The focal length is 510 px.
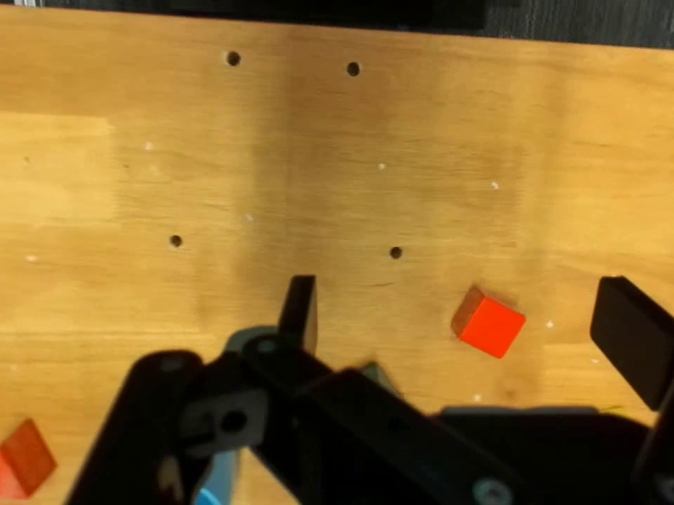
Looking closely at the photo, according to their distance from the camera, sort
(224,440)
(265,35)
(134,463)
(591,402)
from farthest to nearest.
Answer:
(591,402), (265,35), (224,440), (134,463)

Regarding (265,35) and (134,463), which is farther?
(265,35)

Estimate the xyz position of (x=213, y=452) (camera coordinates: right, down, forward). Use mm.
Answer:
(-27, 44, 114)

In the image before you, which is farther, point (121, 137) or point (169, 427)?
point (121, 137)

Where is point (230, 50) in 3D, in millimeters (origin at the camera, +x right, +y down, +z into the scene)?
(-71, -135, 350)

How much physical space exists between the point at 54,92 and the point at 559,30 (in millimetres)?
1011

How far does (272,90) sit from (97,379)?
0.825ft

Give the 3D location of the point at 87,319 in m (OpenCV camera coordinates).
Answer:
(-0.183, 0.050, 0.391)

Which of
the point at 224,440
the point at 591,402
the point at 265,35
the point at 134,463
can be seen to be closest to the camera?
the point at 134,463

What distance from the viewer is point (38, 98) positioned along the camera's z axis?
0.359m

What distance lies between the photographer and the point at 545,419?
91 mm

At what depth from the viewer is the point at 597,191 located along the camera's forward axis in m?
0.364

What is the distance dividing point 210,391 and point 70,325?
0.332 meters

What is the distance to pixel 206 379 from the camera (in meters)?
0.109

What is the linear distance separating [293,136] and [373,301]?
0.133 metres

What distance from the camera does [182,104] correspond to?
14.08 inches

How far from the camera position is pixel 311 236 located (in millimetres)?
375

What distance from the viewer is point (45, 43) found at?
0.351 m

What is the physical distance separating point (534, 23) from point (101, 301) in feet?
3.324

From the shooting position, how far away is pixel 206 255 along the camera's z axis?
380 mm

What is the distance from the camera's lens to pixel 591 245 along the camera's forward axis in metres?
0.372

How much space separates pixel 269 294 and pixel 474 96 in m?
0.203

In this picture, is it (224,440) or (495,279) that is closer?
(224,440)
